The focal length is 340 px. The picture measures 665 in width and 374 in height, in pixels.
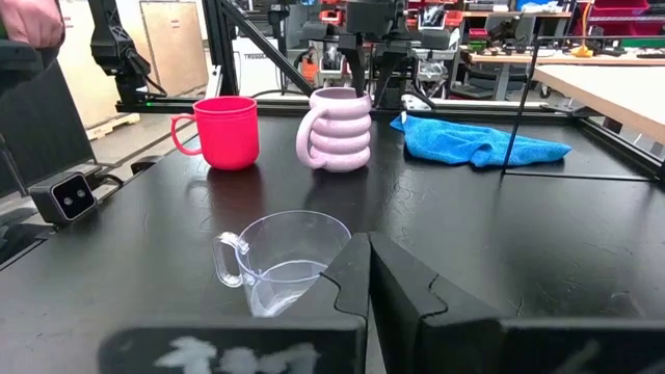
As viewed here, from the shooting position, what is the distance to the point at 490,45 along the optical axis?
2366mm

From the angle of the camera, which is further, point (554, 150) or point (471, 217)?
point (554, 150)

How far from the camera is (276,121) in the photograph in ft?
2.324

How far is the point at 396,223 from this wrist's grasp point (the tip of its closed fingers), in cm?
26.9

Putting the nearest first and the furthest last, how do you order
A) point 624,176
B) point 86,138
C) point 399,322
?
point 399,322, point 624,176, point 86,138

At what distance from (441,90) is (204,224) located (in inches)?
88.67

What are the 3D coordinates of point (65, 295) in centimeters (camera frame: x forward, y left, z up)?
(27.6, 22.5, -9.1)

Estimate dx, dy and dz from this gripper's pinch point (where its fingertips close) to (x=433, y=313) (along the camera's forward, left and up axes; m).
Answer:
(-0.053, -0.006, -0.003)

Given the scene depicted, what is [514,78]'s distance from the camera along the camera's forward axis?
2.677 metres

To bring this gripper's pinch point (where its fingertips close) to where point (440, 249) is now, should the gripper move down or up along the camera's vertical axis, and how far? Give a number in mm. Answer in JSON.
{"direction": "down", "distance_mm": 43}

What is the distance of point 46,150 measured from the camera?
236.1cm

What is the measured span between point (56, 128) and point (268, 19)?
205.1cm

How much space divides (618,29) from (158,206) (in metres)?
4.731

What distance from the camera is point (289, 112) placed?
0.741 meters

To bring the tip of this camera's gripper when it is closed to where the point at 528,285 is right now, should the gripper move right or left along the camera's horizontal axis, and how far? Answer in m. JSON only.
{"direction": "right", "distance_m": 0.156}

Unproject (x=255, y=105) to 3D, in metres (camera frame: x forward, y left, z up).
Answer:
(0.476, 0.113, 0.117)

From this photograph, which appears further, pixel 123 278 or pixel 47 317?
pixel 123 278

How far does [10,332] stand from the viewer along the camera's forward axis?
24.4 cm

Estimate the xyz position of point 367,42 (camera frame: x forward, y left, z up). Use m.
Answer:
(0.437, -0.044, 0.191)

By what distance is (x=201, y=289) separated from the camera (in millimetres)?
282

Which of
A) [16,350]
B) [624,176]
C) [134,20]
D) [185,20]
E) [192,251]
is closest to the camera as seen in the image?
[16,350]

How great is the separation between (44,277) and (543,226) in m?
0.496

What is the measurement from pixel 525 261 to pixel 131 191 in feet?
1.543

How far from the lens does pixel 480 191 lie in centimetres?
43.4

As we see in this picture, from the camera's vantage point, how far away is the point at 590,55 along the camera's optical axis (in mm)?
2059

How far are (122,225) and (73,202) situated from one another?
2.59 inches

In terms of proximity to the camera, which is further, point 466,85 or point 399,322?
point 466,85
